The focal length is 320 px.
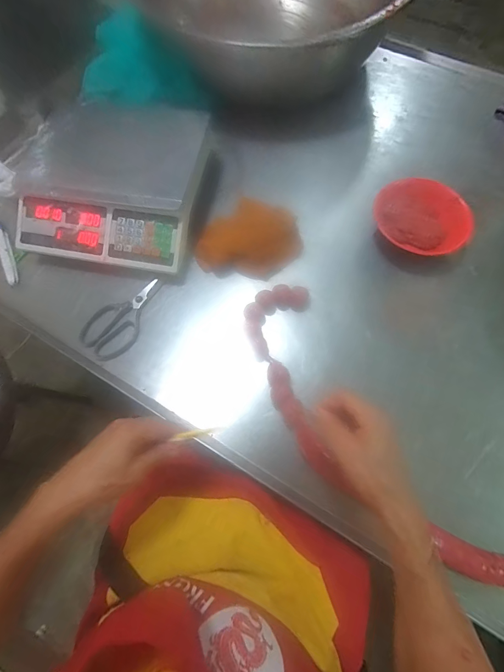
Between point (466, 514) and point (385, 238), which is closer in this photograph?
point (466, 514)

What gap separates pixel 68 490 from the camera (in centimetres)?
32.4

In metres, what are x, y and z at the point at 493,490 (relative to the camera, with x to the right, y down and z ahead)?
(0.352, 0.226, 0.472)

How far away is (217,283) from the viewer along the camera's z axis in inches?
23.75

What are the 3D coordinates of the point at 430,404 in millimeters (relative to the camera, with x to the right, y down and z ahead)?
(288, 111, 522)

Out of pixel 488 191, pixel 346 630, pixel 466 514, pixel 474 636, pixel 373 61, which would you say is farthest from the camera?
pixel 373 61

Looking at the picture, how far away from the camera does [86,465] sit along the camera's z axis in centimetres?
33.9

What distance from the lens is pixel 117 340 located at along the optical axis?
57.4cm

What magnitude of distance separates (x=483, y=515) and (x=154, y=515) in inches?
18.54

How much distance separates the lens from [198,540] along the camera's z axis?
438 mm

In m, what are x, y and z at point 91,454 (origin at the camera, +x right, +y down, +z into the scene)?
(-0.171, 0.127, 0.345)

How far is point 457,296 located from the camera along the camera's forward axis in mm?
585

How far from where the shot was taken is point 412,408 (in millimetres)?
527

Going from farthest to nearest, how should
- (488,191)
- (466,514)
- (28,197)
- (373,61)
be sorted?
1. (373,61)
2. (488,191)
3. (28,197)
4. (466,514)

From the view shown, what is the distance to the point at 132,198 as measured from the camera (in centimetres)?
56.9

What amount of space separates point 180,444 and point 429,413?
15.35 inches

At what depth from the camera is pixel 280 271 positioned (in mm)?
608

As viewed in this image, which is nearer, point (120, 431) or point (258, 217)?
point (120, 431)

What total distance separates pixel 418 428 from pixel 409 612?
0.269 metres

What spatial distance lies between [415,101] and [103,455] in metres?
0.977

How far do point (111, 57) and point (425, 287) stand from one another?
2.518 ft

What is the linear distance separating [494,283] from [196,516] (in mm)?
659
